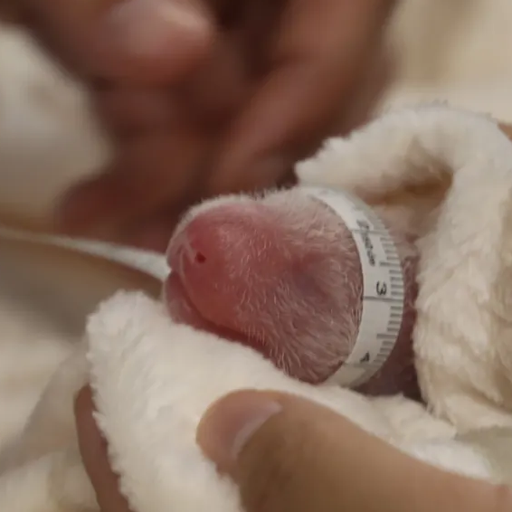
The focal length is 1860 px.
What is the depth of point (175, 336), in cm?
26.9
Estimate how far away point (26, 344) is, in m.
0.40
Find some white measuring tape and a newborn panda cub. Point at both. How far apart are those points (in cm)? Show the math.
White measuring tape: pixel (371, 275), depth ≈ 27.6 cm
Newborn panda cub: pixel (288, 282), depth ≈ 27.2 cm
Offset in the image plane ≈ 1.2 cm
Depth offset = 27.6 - 27.2 = 0.4 cm
Total distance = √(offset in the image plane² + depth offset²) = √(1.2² + 0.4²) = 1.3 cm
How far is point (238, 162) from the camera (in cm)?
38.4
